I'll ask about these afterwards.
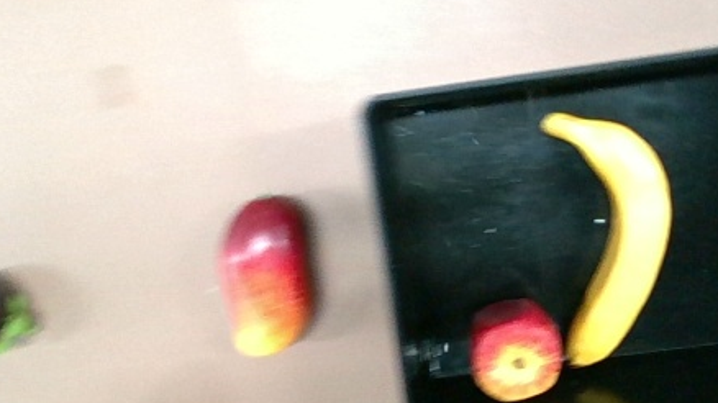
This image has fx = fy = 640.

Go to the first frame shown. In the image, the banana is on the right.
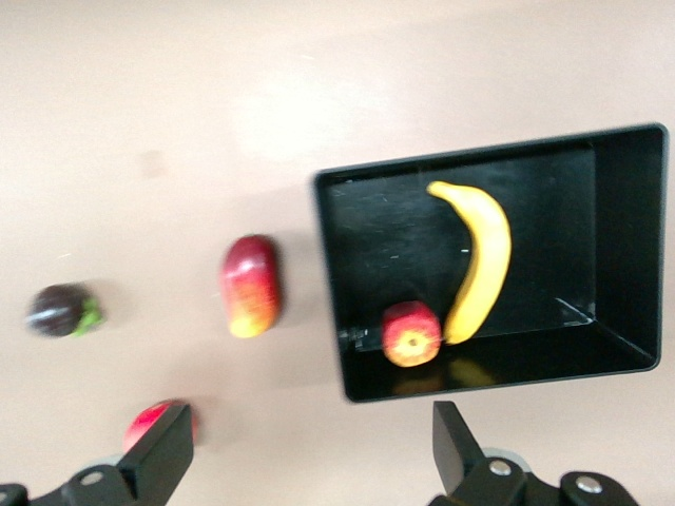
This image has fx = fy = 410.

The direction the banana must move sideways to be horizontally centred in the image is left.
